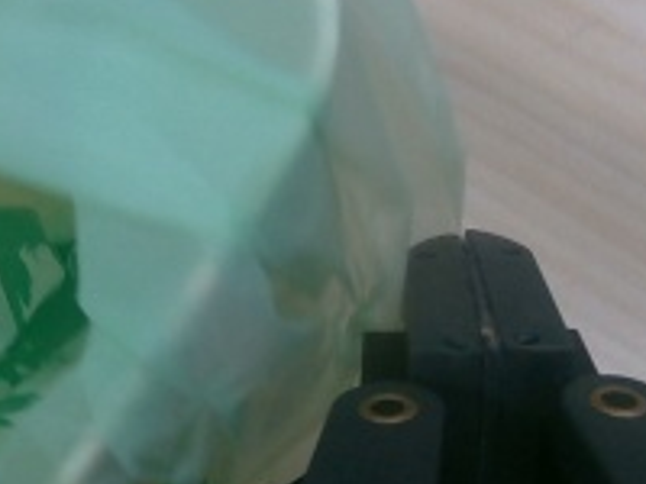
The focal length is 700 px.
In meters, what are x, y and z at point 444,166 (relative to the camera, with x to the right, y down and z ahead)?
(0.039, -0.024, 0.221)

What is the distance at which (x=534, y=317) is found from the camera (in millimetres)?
88

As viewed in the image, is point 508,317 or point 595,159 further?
point 595,159

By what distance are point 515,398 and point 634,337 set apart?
0.133 meters

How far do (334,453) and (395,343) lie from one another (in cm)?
2.8

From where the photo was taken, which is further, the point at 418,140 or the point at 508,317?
the point at 418,140

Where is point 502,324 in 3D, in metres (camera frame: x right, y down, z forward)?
(0.023, 0.010, 0.086)

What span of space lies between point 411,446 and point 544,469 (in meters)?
0.023

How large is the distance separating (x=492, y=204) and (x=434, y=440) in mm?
157

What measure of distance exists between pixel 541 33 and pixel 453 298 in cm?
17.2

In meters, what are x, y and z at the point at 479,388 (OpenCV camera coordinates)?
(0.018, 0.017, 0.081)

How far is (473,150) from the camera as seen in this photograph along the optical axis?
223 millimetres

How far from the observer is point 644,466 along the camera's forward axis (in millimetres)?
60

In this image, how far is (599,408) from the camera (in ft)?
0.229

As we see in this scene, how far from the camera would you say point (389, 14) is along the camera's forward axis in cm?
24.5

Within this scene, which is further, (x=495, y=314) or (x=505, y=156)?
(x=505, y=156)

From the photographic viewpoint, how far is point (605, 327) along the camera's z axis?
19.7cm

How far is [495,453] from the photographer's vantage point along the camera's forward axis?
8.1 cm

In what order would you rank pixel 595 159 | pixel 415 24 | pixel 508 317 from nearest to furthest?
1. pixel 508 317
2. pixel 595 159
3. pixel 415 24

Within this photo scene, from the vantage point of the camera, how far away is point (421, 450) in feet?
0.215

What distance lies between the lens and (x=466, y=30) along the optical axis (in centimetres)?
24.0

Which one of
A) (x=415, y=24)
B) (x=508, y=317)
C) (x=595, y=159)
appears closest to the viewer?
(x=508, y=317)
